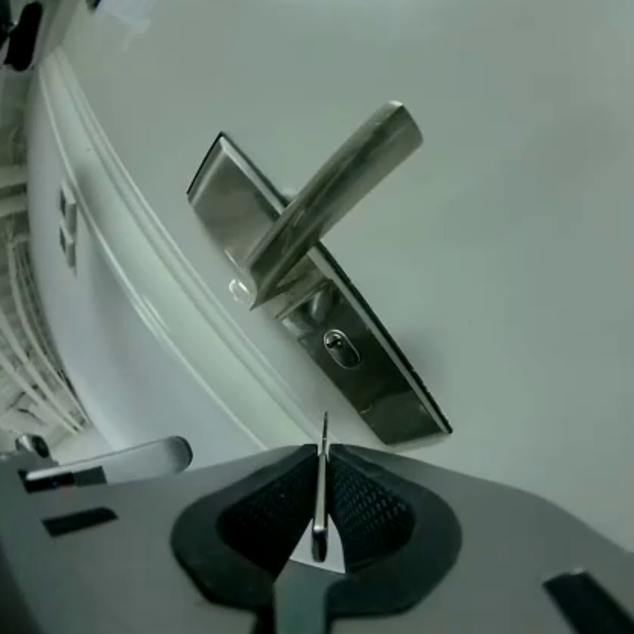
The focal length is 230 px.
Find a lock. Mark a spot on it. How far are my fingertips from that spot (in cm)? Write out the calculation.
Where the fingertips would meet: pixel (311, 444), depth ≈ 10.7 cm
Lock: pixel (339, 347), depth ≈ 18.2 cm
Ahead = object depth - fingertip depth = 18.2 - 10.7 = 7.5 cm
Right of the fingertips ≈ 1.8 cm
Down from the fingertips ≈ -4.4 cm
Distance = sqrt(ahead^2 + right^2 + down^2) = sqrt(7.5^2 + 1.8^2 + (-4.4)^2) = 8.9 cm
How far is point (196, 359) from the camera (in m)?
0.270
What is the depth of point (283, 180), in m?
0.148
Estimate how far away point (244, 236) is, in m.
0.169
